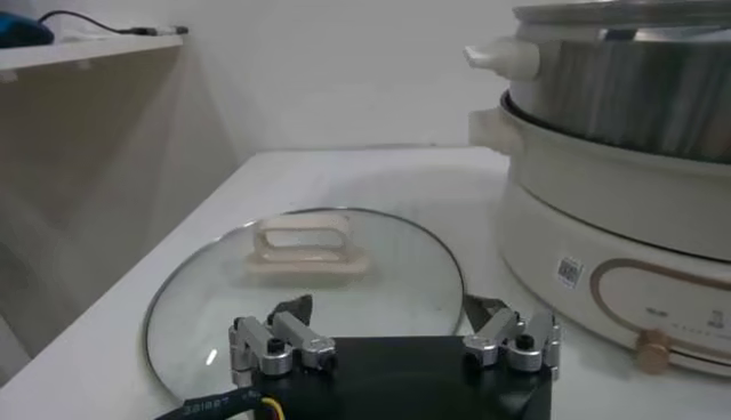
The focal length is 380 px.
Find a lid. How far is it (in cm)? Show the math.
Position in the image: (396, 298)
Edge pixels: (143, 331), (452, 253)
Size in pixels = √((452 − 143)² + (331 − 253)²) = 319 px
Real size ≈ 28.7 cm
Distance from the camera = focal length × real size ÷ size in pixels = 380 × 28.7 ÷ 319 = 34.2 cm
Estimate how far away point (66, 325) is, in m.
0.994
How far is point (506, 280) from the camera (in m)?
0.340
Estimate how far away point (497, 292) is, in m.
0.328
